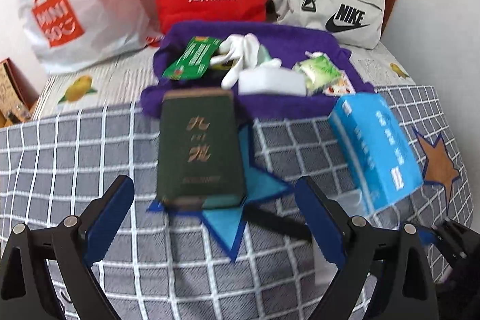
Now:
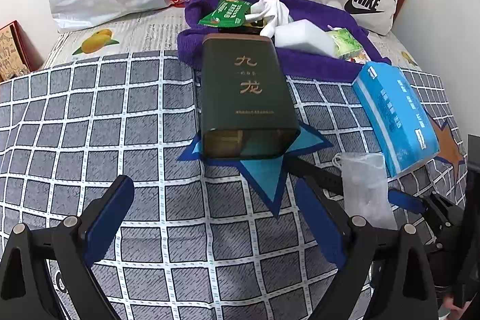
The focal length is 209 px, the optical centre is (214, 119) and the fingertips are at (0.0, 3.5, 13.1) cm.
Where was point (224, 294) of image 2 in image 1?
out of view
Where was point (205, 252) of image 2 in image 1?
[168, 290]
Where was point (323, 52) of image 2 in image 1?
[291, 93]
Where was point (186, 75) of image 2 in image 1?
[154, 127]
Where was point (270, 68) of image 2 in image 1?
[223, 127]
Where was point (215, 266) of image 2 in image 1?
[176, 301]
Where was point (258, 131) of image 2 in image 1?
[208, 195]
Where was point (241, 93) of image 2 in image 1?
[189, 161]
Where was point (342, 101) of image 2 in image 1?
[314, 140]
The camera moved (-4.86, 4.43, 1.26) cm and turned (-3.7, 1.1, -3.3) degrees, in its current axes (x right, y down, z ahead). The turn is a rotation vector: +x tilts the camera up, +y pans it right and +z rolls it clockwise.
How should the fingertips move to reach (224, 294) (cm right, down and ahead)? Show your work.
Match in image 1: out of view, so can't triangulate
Depth: about 12.5 cm
Right of the camera: about 0.8 cm
Down from the camera: about 14.1 cm
From the fingertips = (right, down, depth) - fingertips = (0.8, 14.1, 12.5) - (0.0, 3.5, 13.1) = (0.8, 10.6, -0.6) cm
Between the fingers? no
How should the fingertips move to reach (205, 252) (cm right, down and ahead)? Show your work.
Match in image 1: (168, 290)
Lens distortion: too large to triangulate
Depth: about 14.7 cm
Right of the camera: about -0.8 cm
Down from the camera: about 10.9 cm
From the fingertips = (right, down, depth) - fingertips = (-0.8, 10.9, 14.7) - (0.0, 3.5, 13.1) = (-0.8, 7.4, 1.6) cm
Between the fingers? no
